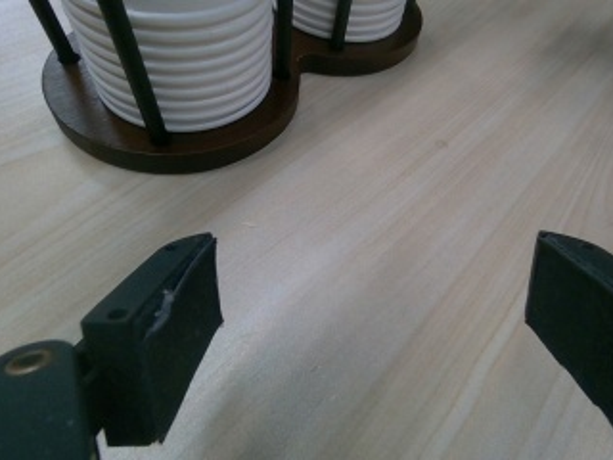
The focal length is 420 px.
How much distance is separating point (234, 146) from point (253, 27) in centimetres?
4.4

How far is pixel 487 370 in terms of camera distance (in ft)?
0.44

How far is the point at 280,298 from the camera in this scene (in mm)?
143

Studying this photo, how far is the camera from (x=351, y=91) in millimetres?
209

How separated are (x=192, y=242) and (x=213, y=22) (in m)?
0.08

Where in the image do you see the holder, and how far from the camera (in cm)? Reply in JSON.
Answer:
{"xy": [215, 135], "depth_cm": 16.7}

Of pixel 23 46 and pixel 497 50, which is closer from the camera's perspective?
pixel 23 46

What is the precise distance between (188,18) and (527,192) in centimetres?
15.3

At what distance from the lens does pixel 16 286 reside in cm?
13.8

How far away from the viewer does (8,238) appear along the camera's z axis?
147 mm

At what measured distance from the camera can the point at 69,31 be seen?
209 mm

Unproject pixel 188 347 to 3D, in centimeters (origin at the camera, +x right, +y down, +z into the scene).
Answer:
(-2.3, 2.3, 8.2)

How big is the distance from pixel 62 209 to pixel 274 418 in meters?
0.11

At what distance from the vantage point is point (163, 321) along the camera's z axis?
0.235 feet

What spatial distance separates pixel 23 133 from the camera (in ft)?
0.57

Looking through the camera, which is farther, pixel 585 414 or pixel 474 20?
pixel 474 20

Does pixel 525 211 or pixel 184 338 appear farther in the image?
pixel 525 211

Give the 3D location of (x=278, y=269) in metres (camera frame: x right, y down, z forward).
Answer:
(-0.010, 0.014, 0.149)
